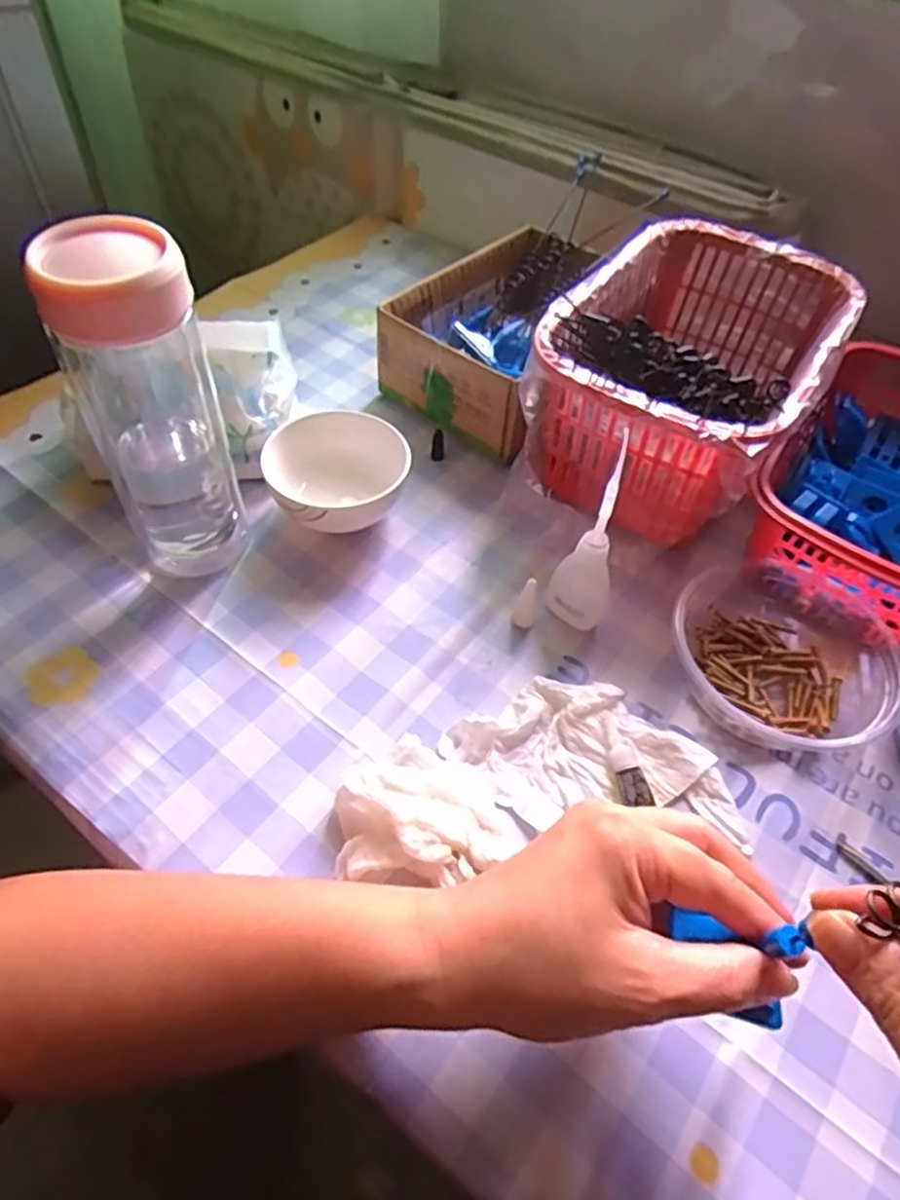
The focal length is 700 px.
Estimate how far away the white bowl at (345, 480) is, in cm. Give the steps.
Edges: (260, 463), (412, 463)
Actual size ~ 9.6 cm
Size in the image = 412 - 260 = 152 px
Depth = focal length * actual size / size in the image = 700 * 9.6 / 152 = 44.2 cm
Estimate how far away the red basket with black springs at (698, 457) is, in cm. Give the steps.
Edges: (753, 234), (617, 526)
Actual size ~ 21.8 cm
Size in the image = sqrt((753 - 617)**2 + (526 - 234)**2) = 322 px
Depth = focal length * actual size / size in the image = 700 * 21.8 / 322 = 47.4 cm
